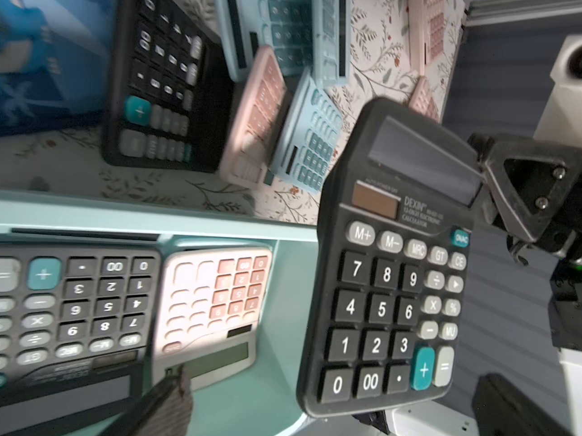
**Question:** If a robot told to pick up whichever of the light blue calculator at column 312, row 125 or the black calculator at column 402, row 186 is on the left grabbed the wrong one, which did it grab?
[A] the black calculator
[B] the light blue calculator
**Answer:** A

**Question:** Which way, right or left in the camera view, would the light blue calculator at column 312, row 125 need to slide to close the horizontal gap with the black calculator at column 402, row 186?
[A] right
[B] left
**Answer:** A

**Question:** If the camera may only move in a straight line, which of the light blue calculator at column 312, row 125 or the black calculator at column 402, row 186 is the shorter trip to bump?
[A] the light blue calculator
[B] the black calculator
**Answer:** B

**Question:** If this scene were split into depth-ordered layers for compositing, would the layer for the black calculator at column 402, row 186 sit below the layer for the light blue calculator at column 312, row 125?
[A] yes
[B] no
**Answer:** B

